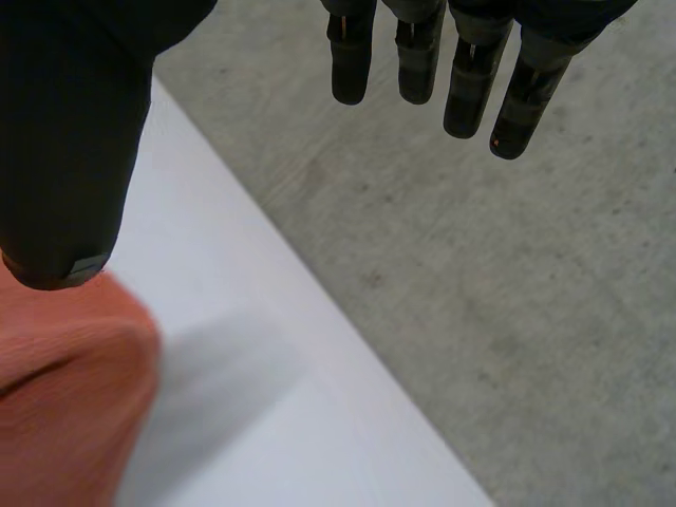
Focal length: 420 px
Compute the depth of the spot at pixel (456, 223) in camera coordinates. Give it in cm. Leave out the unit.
57.5
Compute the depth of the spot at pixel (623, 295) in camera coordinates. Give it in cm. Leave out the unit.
51.2
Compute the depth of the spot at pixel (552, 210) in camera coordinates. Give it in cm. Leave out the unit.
53.3
